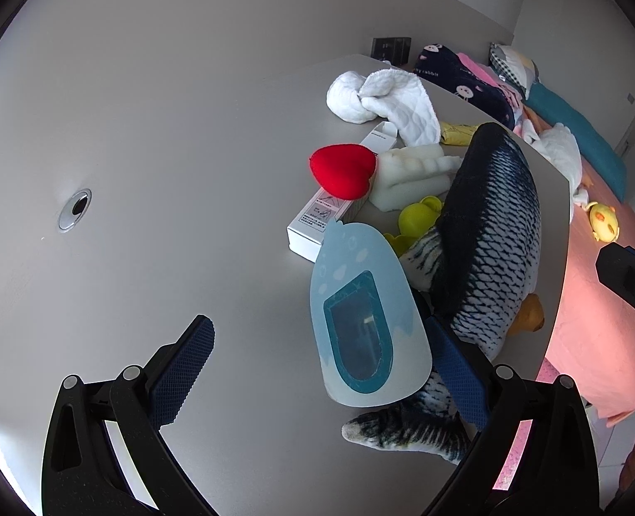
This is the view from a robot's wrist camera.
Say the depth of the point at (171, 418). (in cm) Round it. Looks like 6 centimeters.
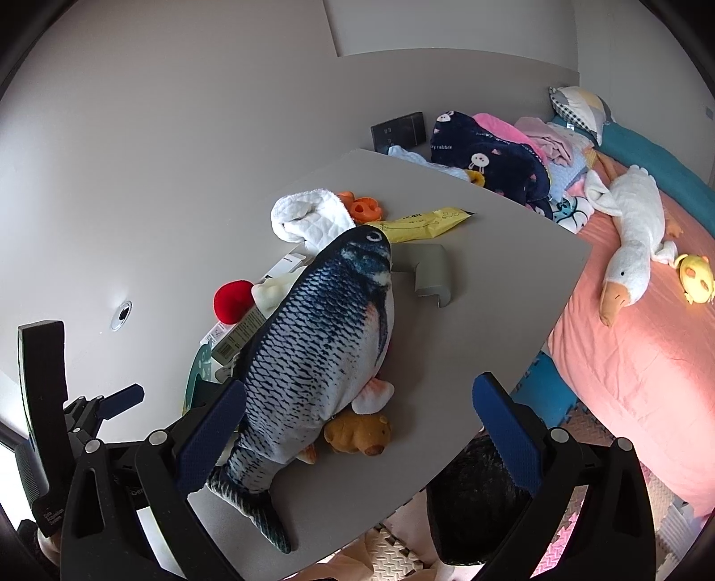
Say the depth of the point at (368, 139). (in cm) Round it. Looks like 54 centimeters.
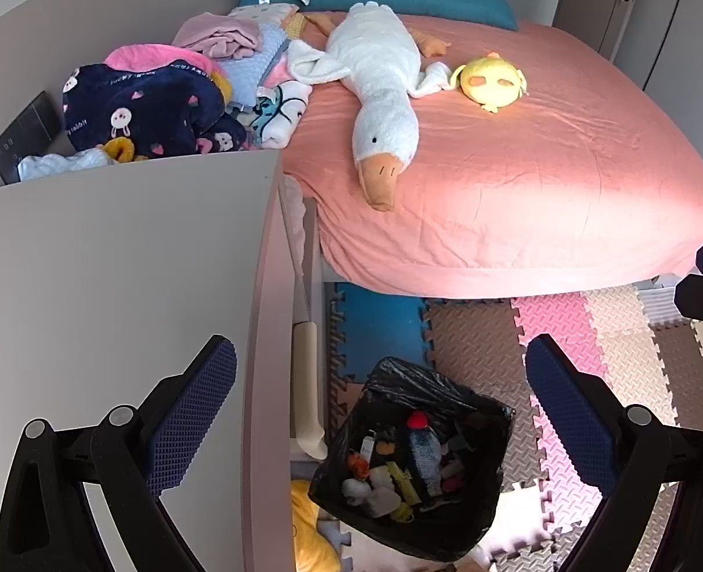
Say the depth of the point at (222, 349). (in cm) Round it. Looks like 11 centimeters.
